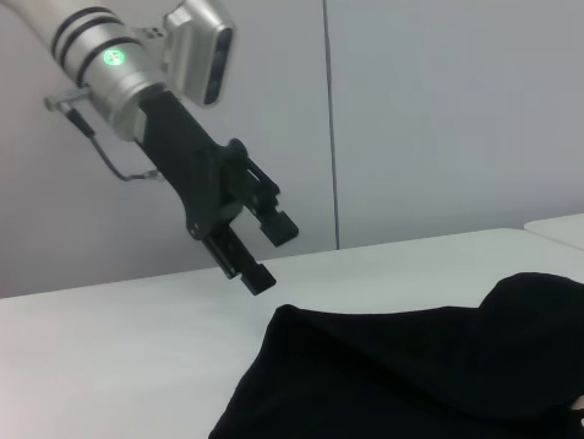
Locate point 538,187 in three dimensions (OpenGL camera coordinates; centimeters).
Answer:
(31.5, 4.2, -93.8)

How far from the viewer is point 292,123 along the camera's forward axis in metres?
0.85

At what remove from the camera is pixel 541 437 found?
0.39 m

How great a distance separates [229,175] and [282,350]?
12.5cm

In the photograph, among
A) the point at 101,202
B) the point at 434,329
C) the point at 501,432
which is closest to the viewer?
the point at 501,432

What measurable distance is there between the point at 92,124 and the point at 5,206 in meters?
0.12

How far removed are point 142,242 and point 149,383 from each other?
0.35 metres

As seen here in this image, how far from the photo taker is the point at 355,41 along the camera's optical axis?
2.772ft

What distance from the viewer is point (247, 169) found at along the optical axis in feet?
1.70

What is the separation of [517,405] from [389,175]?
1.647 feet

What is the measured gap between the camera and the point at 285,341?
20.31 inches

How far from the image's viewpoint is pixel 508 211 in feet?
3.08

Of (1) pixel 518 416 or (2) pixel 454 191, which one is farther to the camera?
(2) pixel 454 191

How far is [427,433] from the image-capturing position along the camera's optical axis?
1.298 feet

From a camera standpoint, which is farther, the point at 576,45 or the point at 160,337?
the point at 576,45

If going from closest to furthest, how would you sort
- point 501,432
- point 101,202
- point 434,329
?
point 501,432, point 434,329, point 101,202

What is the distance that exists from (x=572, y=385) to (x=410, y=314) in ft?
0.41

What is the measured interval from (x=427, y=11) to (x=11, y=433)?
0.63m

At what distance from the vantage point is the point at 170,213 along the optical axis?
0.84 m

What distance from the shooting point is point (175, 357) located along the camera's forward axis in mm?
548

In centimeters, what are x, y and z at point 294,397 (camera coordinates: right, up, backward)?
(0.2, -10.8, -44.8)

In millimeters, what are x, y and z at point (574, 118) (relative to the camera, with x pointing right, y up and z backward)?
(358, 128, -927)

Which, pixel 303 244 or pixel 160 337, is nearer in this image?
pixel 160 337
